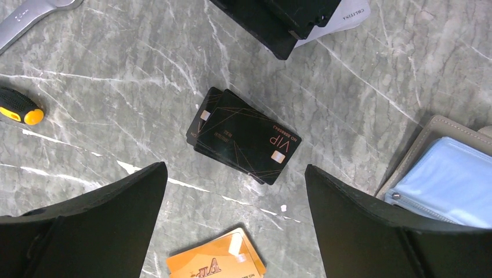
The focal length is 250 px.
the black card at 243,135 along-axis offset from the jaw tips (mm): 72
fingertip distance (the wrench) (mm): 267
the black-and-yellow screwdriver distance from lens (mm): 238
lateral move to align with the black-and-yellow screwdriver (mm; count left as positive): 212
